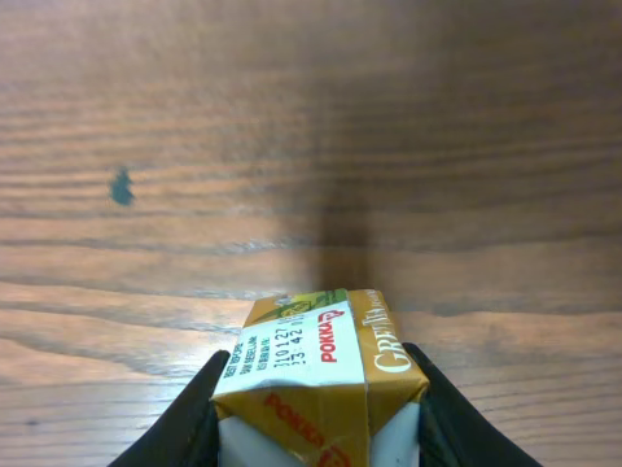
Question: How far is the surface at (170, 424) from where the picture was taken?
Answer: 64 millimeters.

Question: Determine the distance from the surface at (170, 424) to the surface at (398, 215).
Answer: 129 millimeters.

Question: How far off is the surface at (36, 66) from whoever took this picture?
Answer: 186 millimeters.

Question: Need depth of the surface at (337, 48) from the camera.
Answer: 177 millimeters.

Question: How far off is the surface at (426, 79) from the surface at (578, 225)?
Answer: 85 millimeters.

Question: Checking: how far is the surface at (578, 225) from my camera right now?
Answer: 168 millimeters.

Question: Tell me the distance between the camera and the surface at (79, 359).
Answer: 180 millimeters.

